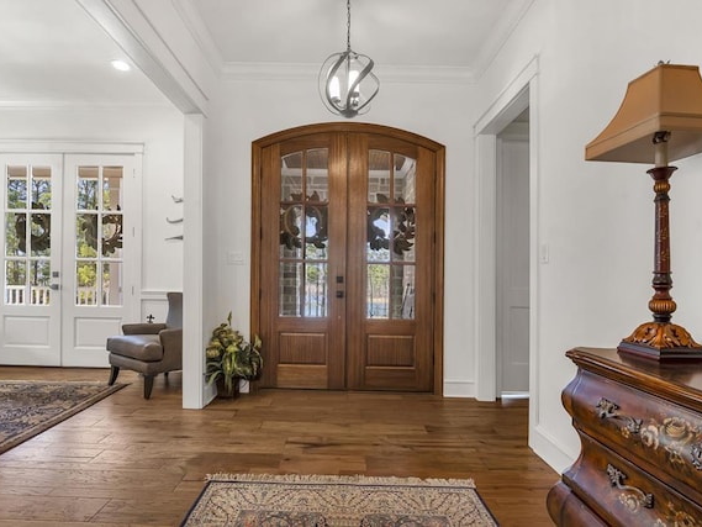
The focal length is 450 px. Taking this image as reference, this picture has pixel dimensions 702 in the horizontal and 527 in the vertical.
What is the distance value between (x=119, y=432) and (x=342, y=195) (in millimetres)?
2501

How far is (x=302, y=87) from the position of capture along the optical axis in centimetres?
400

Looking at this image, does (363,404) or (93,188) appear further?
(93,188)

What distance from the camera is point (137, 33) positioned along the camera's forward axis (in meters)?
2.38

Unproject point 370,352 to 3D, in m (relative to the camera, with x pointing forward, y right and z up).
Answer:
(4.05, 0.17, -0.79)

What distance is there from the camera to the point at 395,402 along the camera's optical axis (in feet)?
12.2

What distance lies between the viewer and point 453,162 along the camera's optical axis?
4026 mm

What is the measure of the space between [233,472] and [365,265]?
83.9 inches

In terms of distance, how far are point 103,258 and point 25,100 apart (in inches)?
72.7

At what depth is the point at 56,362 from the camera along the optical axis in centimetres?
475

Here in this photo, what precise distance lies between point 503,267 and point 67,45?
4.09 meters

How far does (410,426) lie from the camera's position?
3.15 metres

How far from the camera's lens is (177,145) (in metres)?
4.79

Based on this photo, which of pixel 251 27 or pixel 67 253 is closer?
pixel 251 27

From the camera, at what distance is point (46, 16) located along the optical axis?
10.2 feet

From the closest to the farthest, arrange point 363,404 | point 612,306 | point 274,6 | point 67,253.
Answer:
point 612,306
point 274,6
point 363,404
point 67,253

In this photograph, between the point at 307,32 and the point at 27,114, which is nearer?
the point at 307,32

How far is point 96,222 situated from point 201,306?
6.99 feet

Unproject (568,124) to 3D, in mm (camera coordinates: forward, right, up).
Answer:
(2407, 1140, 733)

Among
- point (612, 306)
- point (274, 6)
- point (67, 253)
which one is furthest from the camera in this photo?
point (67, 253)

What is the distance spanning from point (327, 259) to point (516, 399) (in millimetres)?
2033

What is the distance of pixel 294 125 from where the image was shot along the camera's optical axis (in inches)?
158

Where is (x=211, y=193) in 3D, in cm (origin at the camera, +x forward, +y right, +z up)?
(376, -117, 59)
